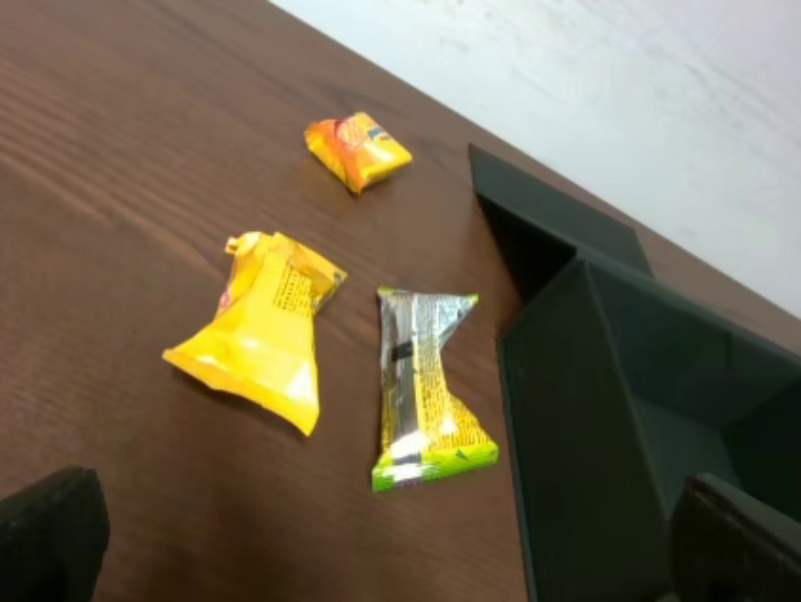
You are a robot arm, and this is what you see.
(1) Am I to the right of the yellow packet at (x=352, y=145), meaning I should slide left? Write 1 for yes and 0 for no.
Solution: 1
